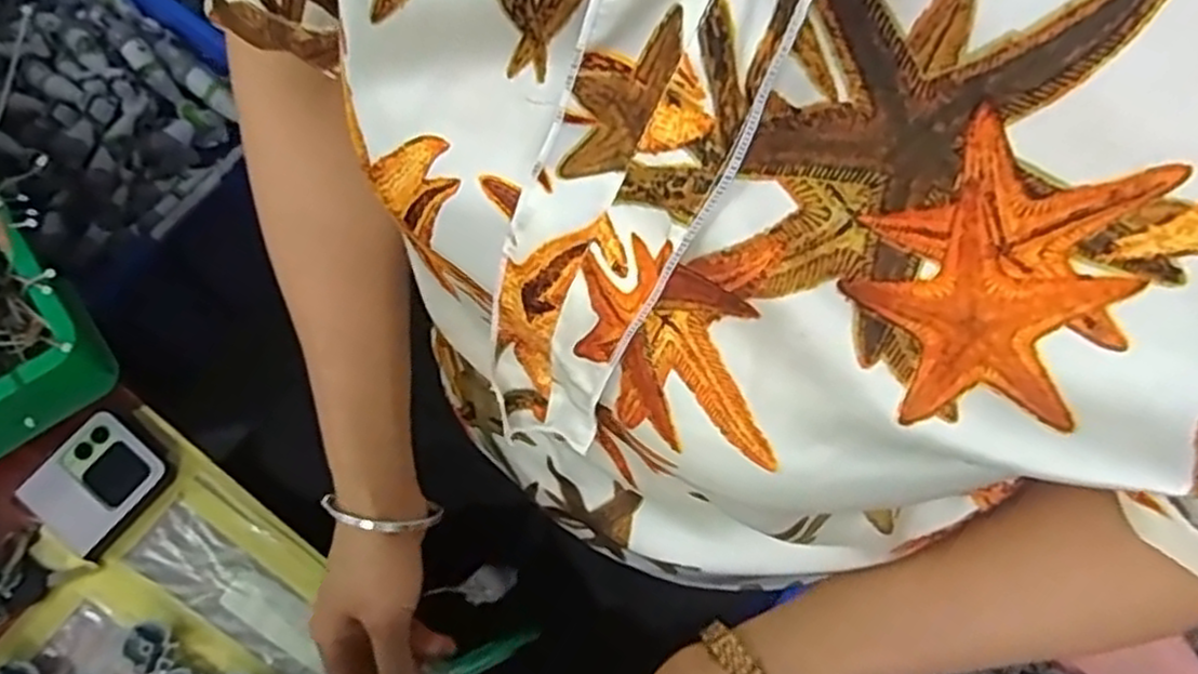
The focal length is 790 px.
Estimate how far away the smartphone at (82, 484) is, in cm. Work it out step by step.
Edges: (142, 438), (49, 530)
Real size across the line of sight ~ 9.5 cm
Apparent size = sqrt((142 - 49)**2 + (530 - 438)**2) = 131 px
Depth = focal length * real size / apparent size = 790 * 9.5 / 131 = 57.3 cm
